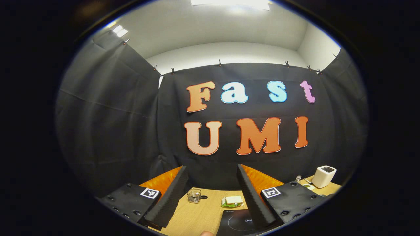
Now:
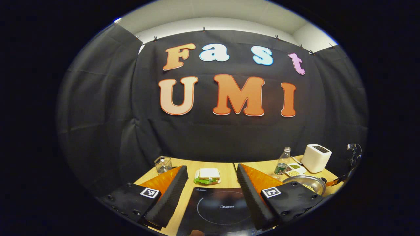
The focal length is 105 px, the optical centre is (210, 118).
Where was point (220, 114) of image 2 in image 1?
[242, 154]
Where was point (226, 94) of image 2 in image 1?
[248, 137]
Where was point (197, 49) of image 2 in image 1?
[217, 89]
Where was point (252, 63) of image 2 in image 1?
[269, 102]
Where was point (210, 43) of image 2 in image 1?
[229, 82]
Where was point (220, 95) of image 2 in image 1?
[243, 138]
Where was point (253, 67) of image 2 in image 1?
[270, 106]
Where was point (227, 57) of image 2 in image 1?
[246, 98]
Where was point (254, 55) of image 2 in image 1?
[270, 92]
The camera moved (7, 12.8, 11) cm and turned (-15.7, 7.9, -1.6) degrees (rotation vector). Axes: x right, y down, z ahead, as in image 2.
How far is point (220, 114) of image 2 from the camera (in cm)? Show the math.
Same point in image 1: (242, 154)
Lens distortion: too large to triangulate
Depth by eye ~ 70.9 cm
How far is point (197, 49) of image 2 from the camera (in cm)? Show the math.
Same point in image 1: (217, 89)
Lens distortion: too large to triangulate
Depth by eye ~ 67.7 cm
